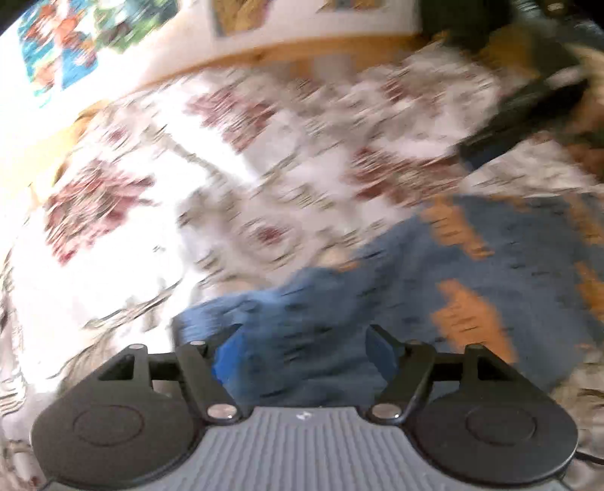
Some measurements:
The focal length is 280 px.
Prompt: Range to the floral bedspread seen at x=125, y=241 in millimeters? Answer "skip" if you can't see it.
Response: 191

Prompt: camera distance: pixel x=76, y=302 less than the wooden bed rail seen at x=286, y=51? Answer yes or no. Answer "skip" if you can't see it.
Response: Yes.

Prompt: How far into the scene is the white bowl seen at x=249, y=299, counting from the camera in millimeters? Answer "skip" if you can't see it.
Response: skip

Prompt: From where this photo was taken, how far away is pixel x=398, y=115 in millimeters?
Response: 415

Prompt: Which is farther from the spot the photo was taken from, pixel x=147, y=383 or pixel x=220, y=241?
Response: pixel x=220, y=241

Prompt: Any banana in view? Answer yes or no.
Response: No.

